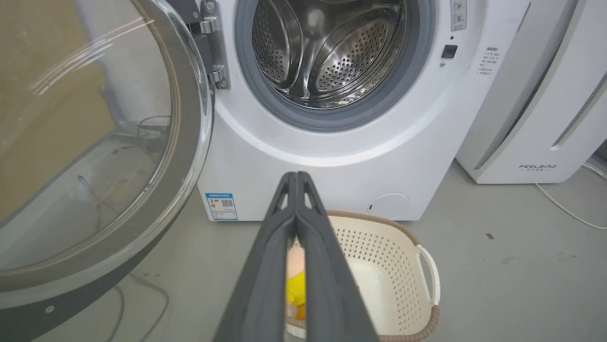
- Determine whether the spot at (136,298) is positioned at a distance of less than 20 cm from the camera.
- no
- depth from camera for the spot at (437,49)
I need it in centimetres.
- Roughly 39.5 cm.
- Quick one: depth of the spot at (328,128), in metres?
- Looks like 0.494 m.
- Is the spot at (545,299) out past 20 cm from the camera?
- yes
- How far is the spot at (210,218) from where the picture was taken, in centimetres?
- 64.9 cm.
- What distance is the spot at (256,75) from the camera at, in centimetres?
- Close to 42.3 cm.
